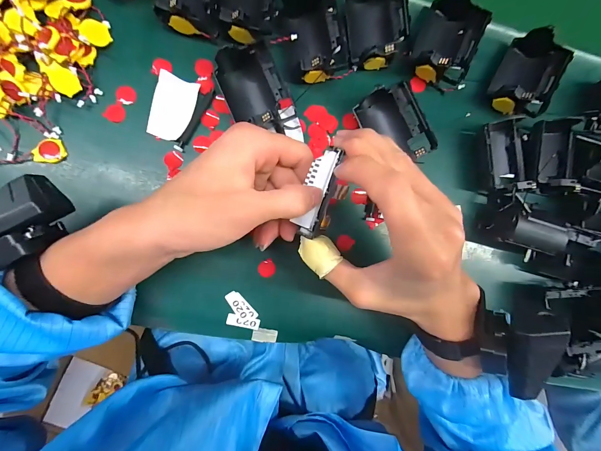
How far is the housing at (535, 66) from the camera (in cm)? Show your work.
Edges: (551, 26), (505, 115)
True size: about 10.0 cm
Size in pixels = sqrt((551 - 505)^2 + (115 - 26)^2) = 100 px
Focal length: about 290 px
Depth = focal length * true size / size in pixels = 290 * 10.0 / 100 = 29.0 cm
